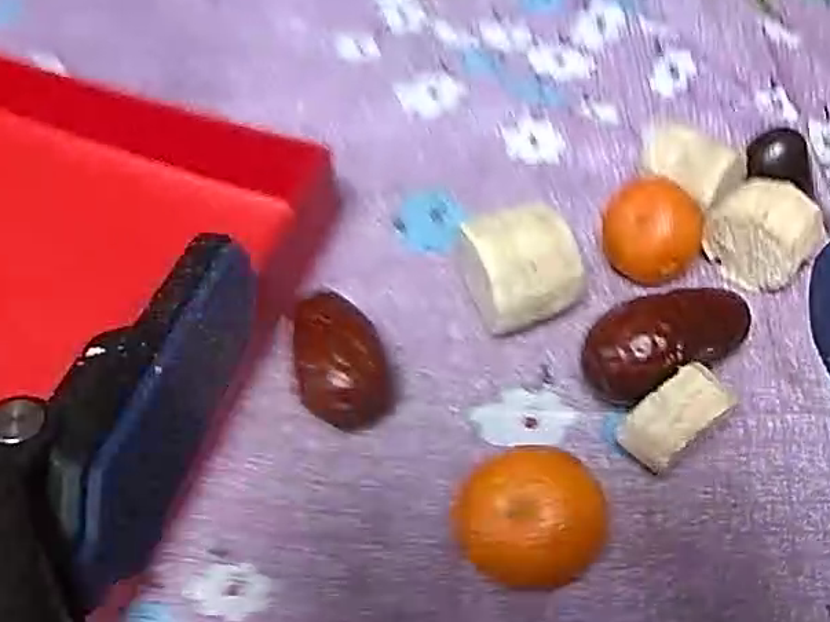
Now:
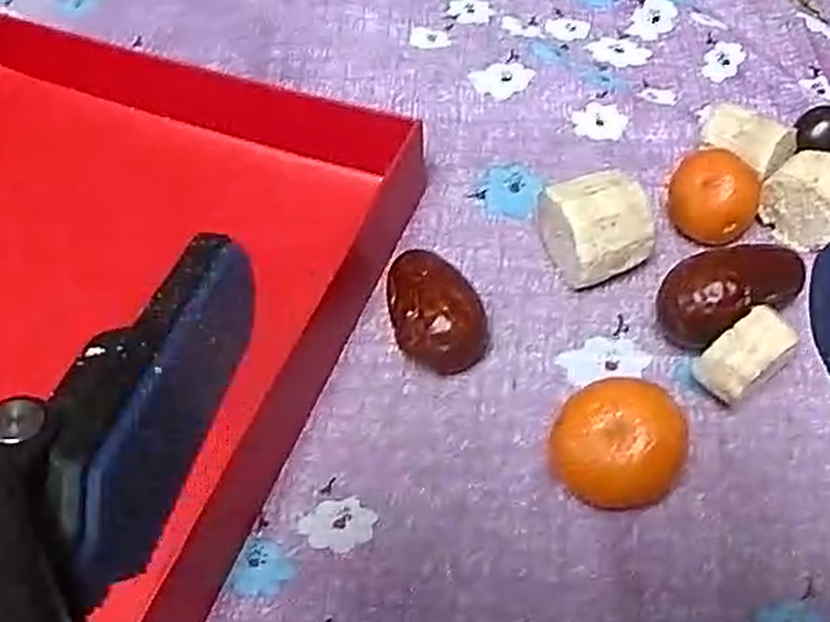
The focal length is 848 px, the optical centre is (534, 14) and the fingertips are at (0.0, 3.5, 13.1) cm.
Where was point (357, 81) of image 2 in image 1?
[278, 96]
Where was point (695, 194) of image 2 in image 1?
[630, 230]
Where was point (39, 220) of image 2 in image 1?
out of view
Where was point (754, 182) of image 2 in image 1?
[697, 215]
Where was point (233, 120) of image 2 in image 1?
[144, 140]
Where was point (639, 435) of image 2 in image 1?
[546, 516]
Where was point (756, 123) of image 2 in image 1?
[702, 146]
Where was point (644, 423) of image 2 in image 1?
[552, 502]
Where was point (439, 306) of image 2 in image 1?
[339, 359]
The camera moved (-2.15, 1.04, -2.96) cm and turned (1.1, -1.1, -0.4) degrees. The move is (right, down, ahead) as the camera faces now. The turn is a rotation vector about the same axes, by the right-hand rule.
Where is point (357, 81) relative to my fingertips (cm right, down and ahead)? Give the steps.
Match in image 1: (278, 96)
Lens distortion: too large to triangulate
Depth ≈ 36.8 cm
Right of the camera ≈ -7.8 cm
Down from the camera ≈ 3.0 cm
From the fingertips = (right, down, depth) - fingertips = (-7.8, 3.0, 36.8) - (0.0, 3.5, 13.1) = (-7.8, -0.5, 23.7) cm
Between the fingers? no
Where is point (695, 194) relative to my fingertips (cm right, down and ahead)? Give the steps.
Match in image 1: (630, 230)
Lens distortion: small
With the camera's turn undone = (630, 230) rotated by (-1.1, 1.1, 0.4) degrees = (645, 249)
Disparity in y = 249 - 194 = 55 px
Pixels from centre = 249 - 14 = 235 px
Depth = (focal length · move down - pixels from centre · move ahead) / disparity = (848 · 1.04 - 235 · (-2.96)) / 55 = (881.92 - (-695.6)) / 55 = 1577.52 / 55 = 28.7 cm
Right of the camera ≈ 5.6 cm
Down from the camera ≈ 6.3 cm
From the fingertips = (right, down, depth) - fingertips = (5.6, 6.3, 28.7) - (0.0, 3.5, 13.1) = (5.6, 2.8, 15.6) cm
Between the fingers? no
